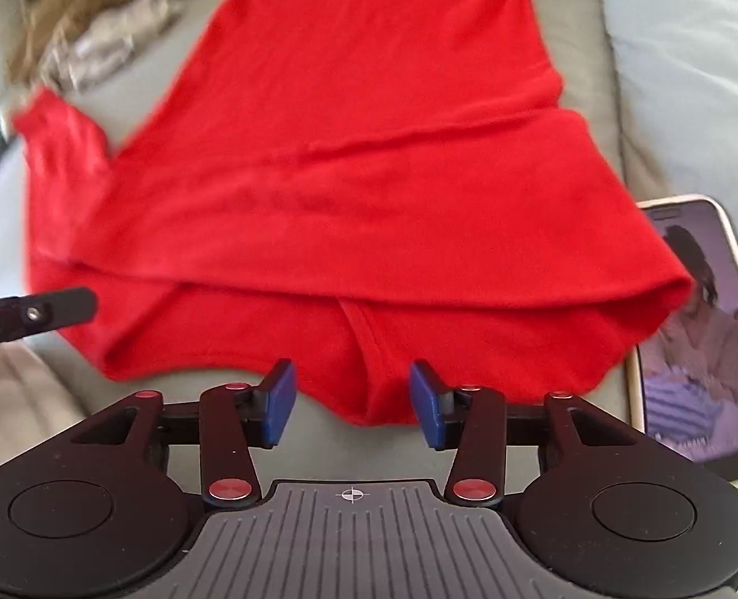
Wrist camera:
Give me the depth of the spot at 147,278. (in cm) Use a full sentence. The distance from the camera to the spot at 147,278 comes out to 23.1 cm.
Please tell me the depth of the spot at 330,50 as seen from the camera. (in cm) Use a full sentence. The distance from the camera to the spot at 330,50 comes out to 34.6 cm.
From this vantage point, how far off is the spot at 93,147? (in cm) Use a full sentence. Seen from the camera, the spot at 93,147 lies at a depth of 33.7 cm.
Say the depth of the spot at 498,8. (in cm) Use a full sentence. Looking through the camera, the spot at 498,8 is about 31.7 cm away.
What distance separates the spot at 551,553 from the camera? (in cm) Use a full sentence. The distance between the lens and the spot at 551,553 is 4.5 cm.
